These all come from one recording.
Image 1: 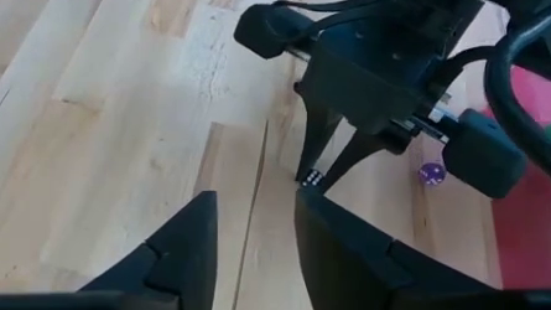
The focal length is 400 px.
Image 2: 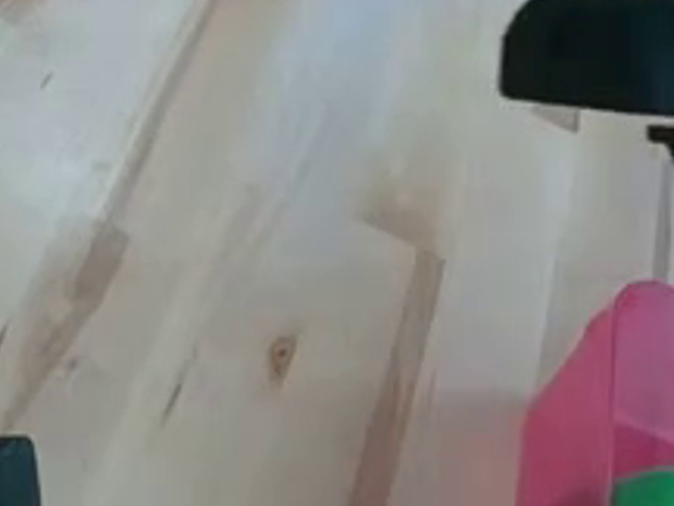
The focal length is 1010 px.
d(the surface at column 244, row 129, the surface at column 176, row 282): 7.5cm.
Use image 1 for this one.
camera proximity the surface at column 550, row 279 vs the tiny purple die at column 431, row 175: The surface at column 550, row 279.
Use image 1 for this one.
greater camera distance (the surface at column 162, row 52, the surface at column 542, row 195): The surface at column 162, row 52.
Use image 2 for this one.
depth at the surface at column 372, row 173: 39.6cm.
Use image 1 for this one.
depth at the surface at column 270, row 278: 27.4cm.
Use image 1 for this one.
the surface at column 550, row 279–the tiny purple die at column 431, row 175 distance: 9.9cm.
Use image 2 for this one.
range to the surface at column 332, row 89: 41.3cm.
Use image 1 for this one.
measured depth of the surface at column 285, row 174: 31.3cm.
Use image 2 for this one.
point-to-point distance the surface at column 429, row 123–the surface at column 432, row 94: 1.7cm.
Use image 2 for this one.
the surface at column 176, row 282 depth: 33.9cm.
